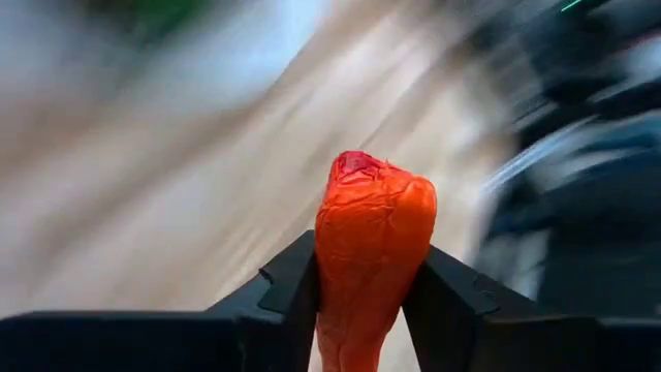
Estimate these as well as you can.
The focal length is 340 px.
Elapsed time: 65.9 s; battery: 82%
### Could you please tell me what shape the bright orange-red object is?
It is elongated, with a blunt, uneven top.

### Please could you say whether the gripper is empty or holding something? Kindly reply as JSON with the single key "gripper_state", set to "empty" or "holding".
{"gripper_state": "holding"}

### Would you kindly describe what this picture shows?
A black gripper holds a shiny orange-red object in front of a heavily blurred background of pale and dark areas.

### farther from camera: the spot at pixel (370, 257) than the spot at pixel (201, 246)? Answer in JSON.
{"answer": false}

### Estimate the true distance between the spot at pixel (370, 257) and the spot at pixel (105, 211). Answer in inches. No need to be exact. Answer in JSON.
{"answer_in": 7}

### what is distance of the spot at pixel (16, 314) to the camera
Answer in inches. No need to be exact. Answer in JSON.
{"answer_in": 7}

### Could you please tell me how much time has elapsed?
65.9 s

